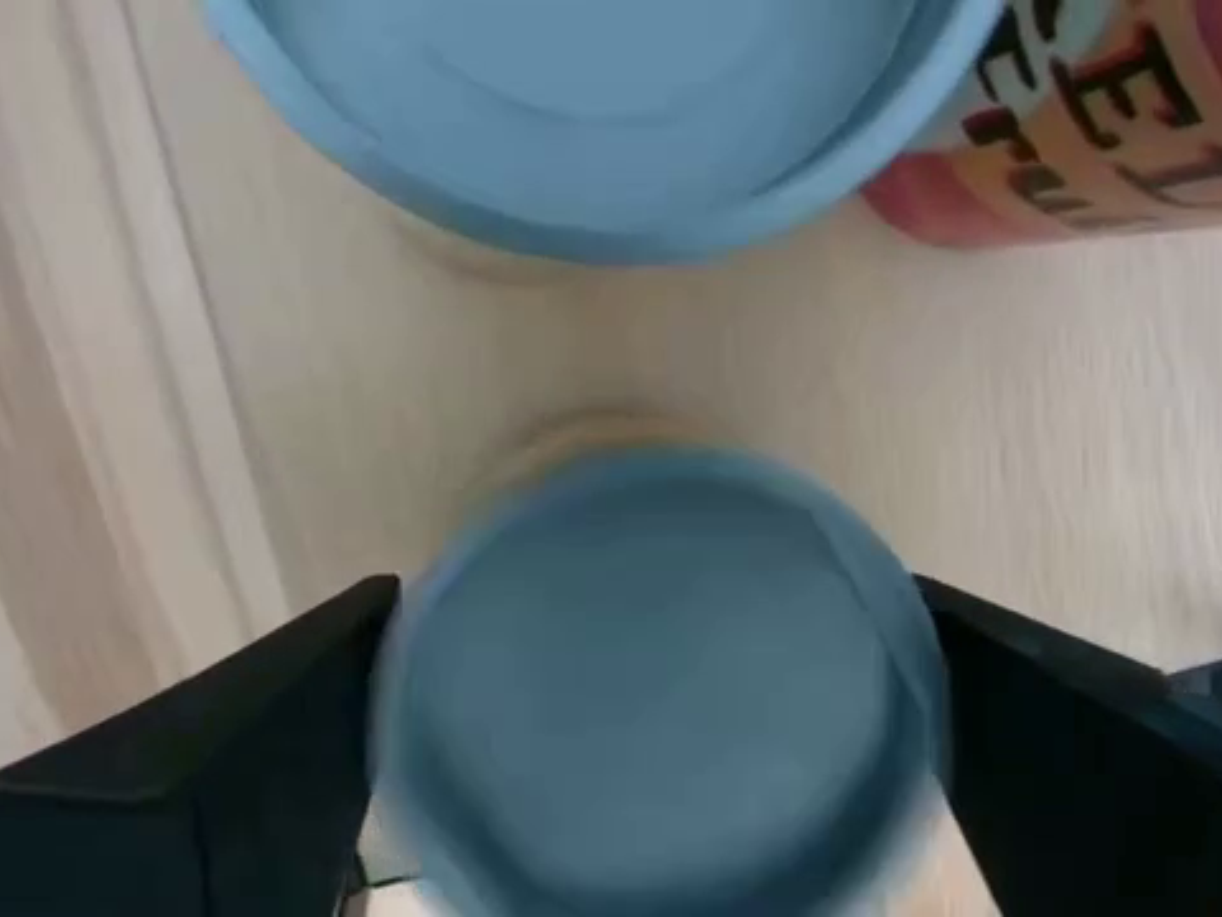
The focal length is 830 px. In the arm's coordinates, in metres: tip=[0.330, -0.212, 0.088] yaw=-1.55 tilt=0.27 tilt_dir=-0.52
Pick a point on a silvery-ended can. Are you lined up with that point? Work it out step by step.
Silvery-ended can: at (1149, 115)
Going straight down, the gripper lands at: (658, 603)
Error right in the picture ≈ 0.046 m
Error up in the picture ≈ 0.058 m
Picture right, in the arm's axes = (cos(yaw), sin(yaw)) = (cos(-1.55), sin(-1.55)) = (0.021, -1.000)
Picture up, in the arm's axes = (-sin(yaw), cos(yaw)) = (1.000, 0.021)
Move = error right × picture right + error up × picture up = 0.046 × (0.021, -1.000) + 0.058 × (1.000, 0.021) = (0.059, -0.045) m
Target = tip + move = (0.330, -0.212) + (0.059, -0.045) = (0.389, -0.257) m
Distance to move = √(0.059² + (-0.045)²) = 0.074 m
Lined up (within 0.02 m)? 0.074 ≥ 0.02, so no
